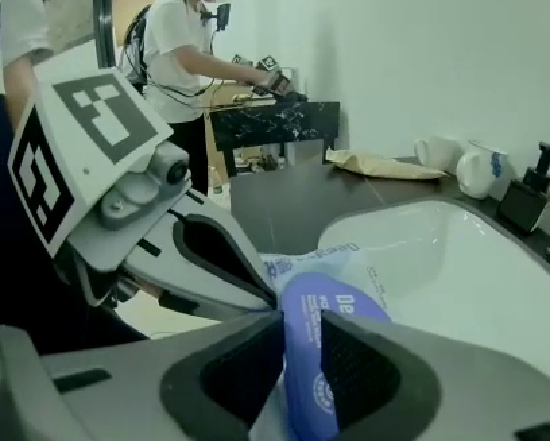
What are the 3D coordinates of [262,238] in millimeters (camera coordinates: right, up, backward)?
(-15, -21, -242)

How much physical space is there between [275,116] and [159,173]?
2.235 ft

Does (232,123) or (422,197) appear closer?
(422,197)

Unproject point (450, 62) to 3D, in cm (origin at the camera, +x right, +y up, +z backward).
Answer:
(35.5, 33.2, -26.1)

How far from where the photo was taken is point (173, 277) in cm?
11.2

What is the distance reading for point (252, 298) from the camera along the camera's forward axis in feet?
0.45

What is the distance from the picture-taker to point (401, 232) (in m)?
0.27

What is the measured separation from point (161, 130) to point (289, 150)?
113.4 cm

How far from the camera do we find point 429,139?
32.6cm

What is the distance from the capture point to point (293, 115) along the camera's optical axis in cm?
71.0

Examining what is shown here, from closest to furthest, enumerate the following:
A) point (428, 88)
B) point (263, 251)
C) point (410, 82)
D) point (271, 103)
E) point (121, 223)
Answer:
point (121, 223) < point (263, 251) < point (428, 88) < point (410, 82) < point (271, 103)

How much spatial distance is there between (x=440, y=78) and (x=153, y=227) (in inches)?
22.31

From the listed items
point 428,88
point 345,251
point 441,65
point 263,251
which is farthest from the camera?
point 428,88

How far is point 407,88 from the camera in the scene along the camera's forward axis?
40.0 centimetres

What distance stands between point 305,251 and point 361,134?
626 mm

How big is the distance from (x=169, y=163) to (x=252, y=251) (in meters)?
0.09

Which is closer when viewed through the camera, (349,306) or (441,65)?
(349,306)

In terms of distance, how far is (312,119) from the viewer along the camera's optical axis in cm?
73.1

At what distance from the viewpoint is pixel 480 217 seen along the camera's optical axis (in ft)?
0.77

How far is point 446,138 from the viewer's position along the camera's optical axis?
31.3cm

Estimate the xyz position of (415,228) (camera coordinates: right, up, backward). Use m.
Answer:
(0.221, -0.014, -0.275)

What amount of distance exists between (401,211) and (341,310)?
0.22 metres
